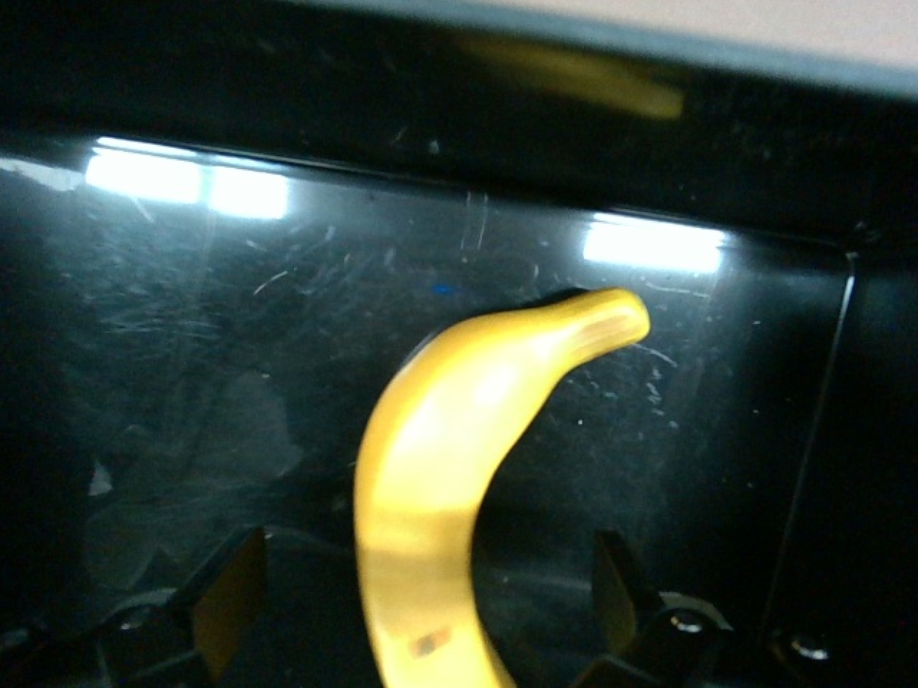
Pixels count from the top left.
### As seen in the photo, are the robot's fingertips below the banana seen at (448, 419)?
Yes.

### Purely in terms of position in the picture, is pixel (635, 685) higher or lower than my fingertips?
In the picture, pixel (635, 685) appears lower than the fingertips.

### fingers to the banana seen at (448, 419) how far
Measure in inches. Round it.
I estimate 2 in.

